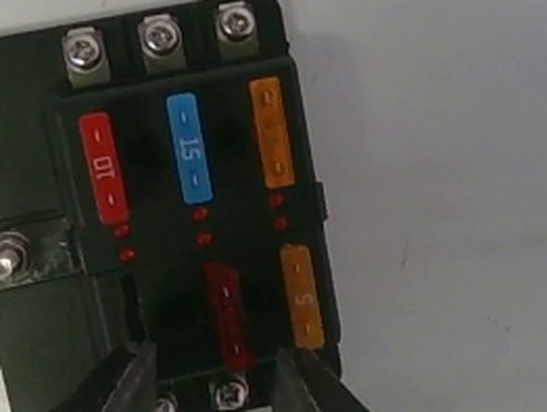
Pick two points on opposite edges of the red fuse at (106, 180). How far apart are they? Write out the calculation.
Physical size ≈ 2.0 cm
Opposite edges: (92, 114), (116, 225)
Size in the image = √((116 - 92)² + (225 - 114)²) = 114 px
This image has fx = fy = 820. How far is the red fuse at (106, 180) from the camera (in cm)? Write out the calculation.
Depth = focal length × physical size / size in the image = 820 × 2.0 / 114 = 14.4 cm
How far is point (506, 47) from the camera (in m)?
0.177
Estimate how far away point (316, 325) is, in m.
0.160
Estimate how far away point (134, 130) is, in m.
0.150
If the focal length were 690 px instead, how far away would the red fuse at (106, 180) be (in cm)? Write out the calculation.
Depth = focal length × physical size / size in the image = 690 × 2.0 / 114 = 12.1 cm
